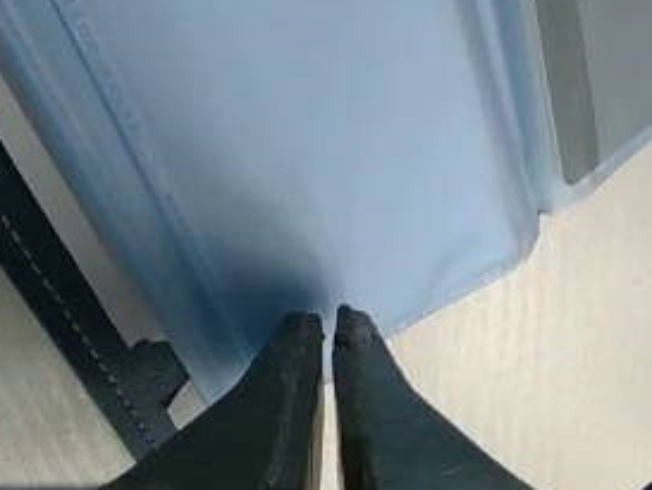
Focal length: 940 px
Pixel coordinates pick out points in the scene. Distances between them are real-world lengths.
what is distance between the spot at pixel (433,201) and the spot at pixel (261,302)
The 3D distance between the spot at pixel (433,201) and the spot at pixel (261,302) comes to 3.3 cm.
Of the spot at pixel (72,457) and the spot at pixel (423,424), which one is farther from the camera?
Given the spot at pixel (423,424) and the spot at pixel (72,457), the farther one from the lens is the spot at pixel (72,457).
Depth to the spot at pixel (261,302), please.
Measured from the camera, the spot at pixel (261,302) is 14.0 cm away.
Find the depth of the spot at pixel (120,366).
Looking through the camera, the spot at pixel (120,366) is about 13.4 cm away.
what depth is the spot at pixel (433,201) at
The distance from the camera to the spot at pixel (433,201) is 15.1 cm.
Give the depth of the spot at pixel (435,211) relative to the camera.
Looking through the camera, the spot at pixel (435,211) is about 15.2 cm away.
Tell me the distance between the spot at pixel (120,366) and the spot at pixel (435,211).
The estimated distance from the spot at pixel (435,211) to the spot at pixel (120,366) is 5.6 cm.
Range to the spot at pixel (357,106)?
The distance between the lens and the spot at pixel (357,106) is 13.3 cm.
